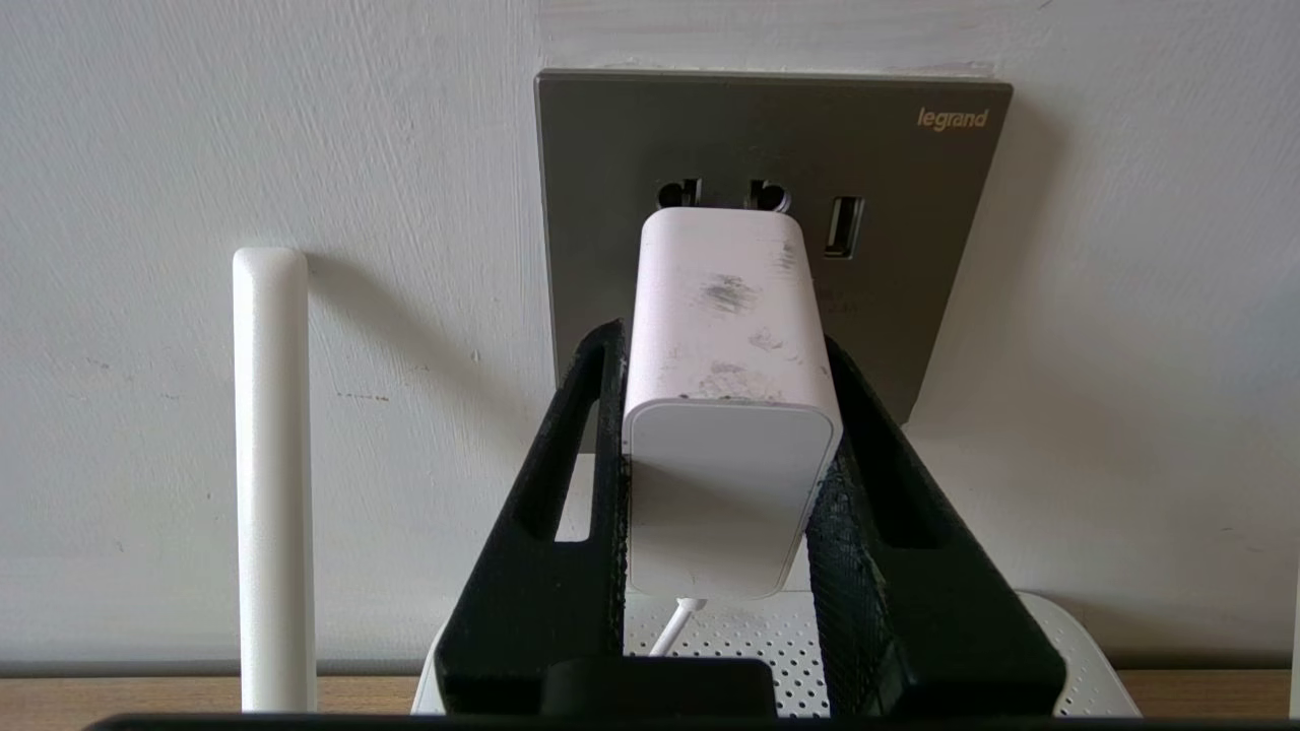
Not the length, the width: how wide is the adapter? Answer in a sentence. Side to side, the width of the adapter is about 0.03 m.
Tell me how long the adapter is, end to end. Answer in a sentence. The span of the adapter along its longest direction is 0.07 m.
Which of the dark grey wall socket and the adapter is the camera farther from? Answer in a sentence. For the dark grey wall socket versus the adapter, the deeper object is the dark grey wall socket.
